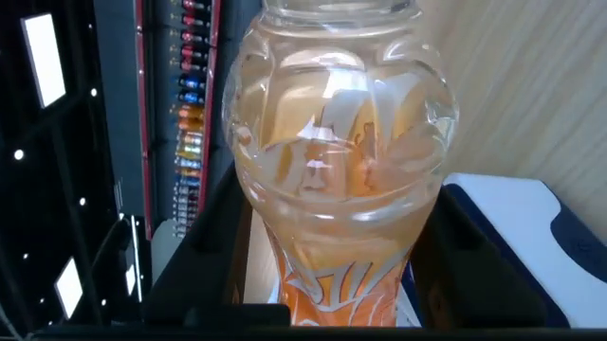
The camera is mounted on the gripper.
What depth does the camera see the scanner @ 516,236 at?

147 millimeters

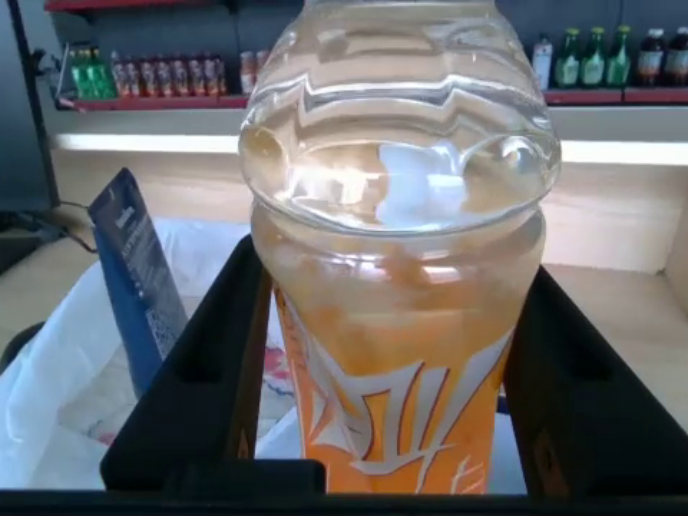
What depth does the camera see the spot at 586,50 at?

1590 millimeters

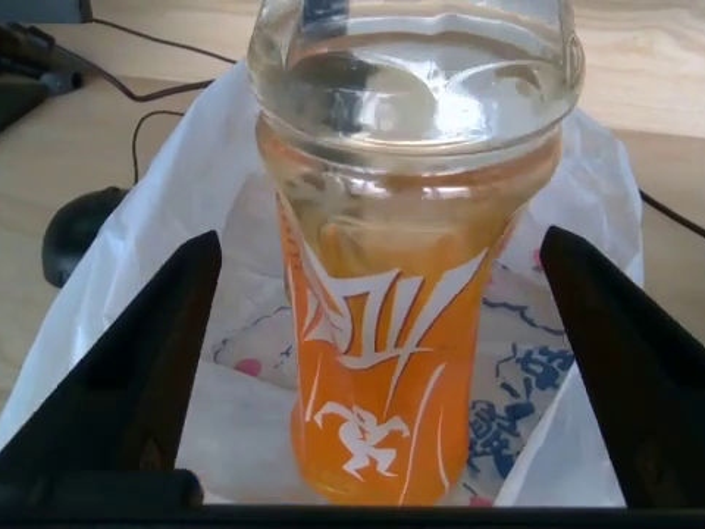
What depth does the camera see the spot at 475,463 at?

191 millimeters

